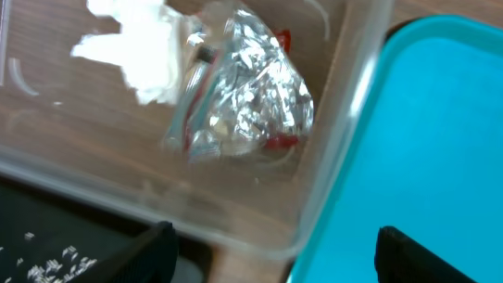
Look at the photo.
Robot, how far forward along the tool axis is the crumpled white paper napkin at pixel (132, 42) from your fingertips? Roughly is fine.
I'd say 0.15 meters.

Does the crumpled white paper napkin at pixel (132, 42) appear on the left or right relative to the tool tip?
Should be left.

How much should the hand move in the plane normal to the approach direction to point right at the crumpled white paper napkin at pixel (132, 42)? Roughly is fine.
You'd move 0.11 meters left and 0.03 meters up.

